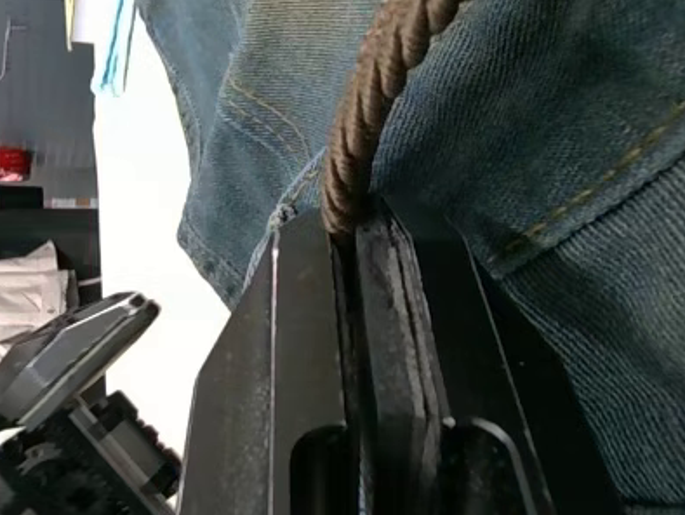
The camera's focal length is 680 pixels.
viewer distance to the spot at (473, 232) = 106 mm
straight-line distance the spot at (623, 190) to the spot at (473, 232) = 26 mm
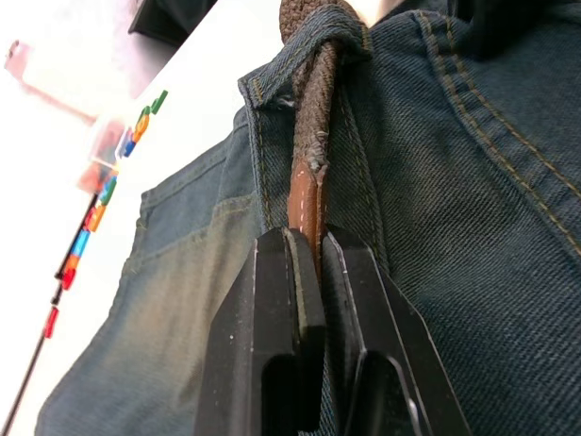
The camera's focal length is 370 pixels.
viewer distance to the braided belt seen at (306, 196) = 87 mm
straight-line distance the braided belt seen at (306, 196) to the spot at (54, 332) = 566 mm
